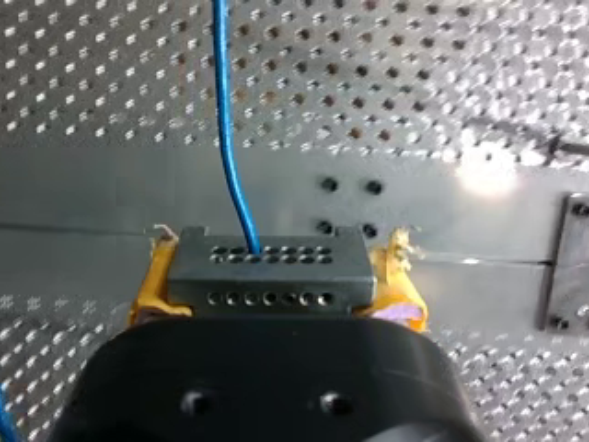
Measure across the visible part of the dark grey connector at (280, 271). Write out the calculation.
Actual size ~ 4.2 cm
Endpoints: (168, 271), (372, 271)
Size in pixels = 372 - 168 = 204 px
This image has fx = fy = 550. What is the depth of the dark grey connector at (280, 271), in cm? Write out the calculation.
Distance from the camera = focal length * actual size / size in pixels = 550 * 4.2 / 204 = 11.3 cm
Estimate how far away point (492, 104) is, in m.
0.363
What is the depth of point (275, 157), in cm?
37.4
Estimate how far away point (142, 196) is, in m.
0.382
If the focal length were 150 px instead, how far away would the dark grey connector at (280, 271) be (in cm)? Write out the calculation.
Distance from the camera = focal length * actual size / size in pixels = 150 * 4.2 / 204 = 3.1 cm
